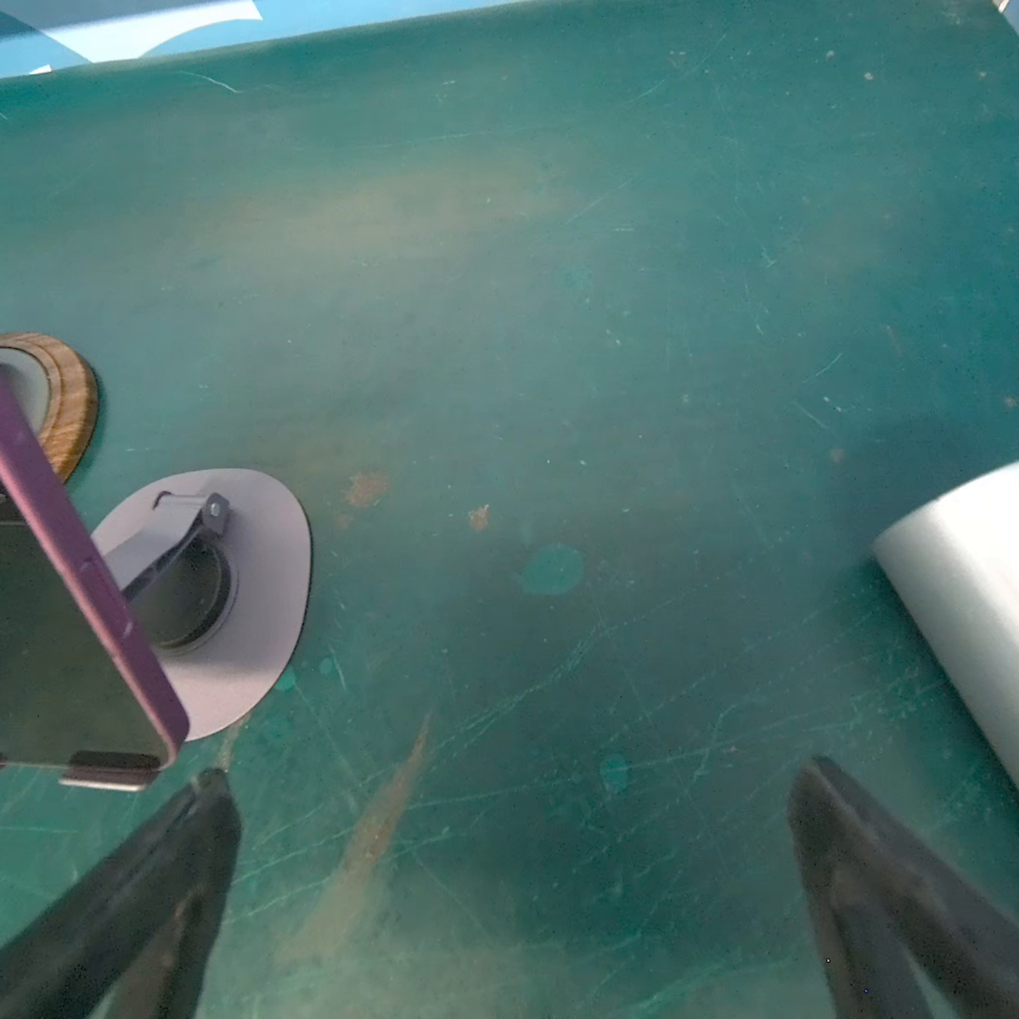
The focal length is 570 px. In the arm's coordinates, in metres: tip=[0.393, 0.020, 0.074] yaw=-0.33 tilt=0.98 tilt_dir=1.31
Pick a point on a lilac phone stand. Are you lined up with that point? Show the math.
Lilac phone stand: at (205, 543)
Spot straight below the gripper: (518, 802)
Gap right in the picture ≈ -0.096 m
Gap up in the picture ≈ 0.068 m
Picture right, in the arm's axes = (cos(yaw), sin(yaw)) = (cos(-0.33), sin(-0.33)) = (0.946, -0.324)
Picture up, in the arm's axes = (-sin(yaw), cos(yaw)) = (0.324, 0.946)
Move = gap right × picture right + gap up × picture up = -0.096 × (0.946, -0.324) + 0.068 × (0.324, 0.946) = (-0.069, 0.095) m
Goal = tip + move = (0.393, 0.020) + (-0.069, 0.095) = (0.324, 0.115) m
Distance to move = √((-0.069)² + 0.095²) = 0.117 m
Lined up (within 0.02 m)? 0.117 ≥ 0.02, so no
